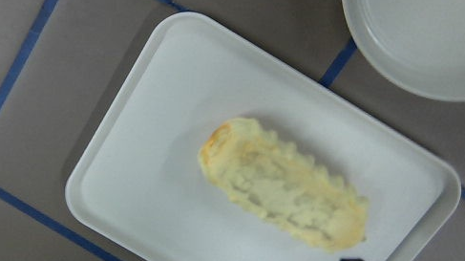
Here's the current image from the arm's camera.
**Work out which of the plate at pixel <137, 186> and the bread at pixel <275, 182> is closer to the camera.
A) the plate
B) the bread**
B

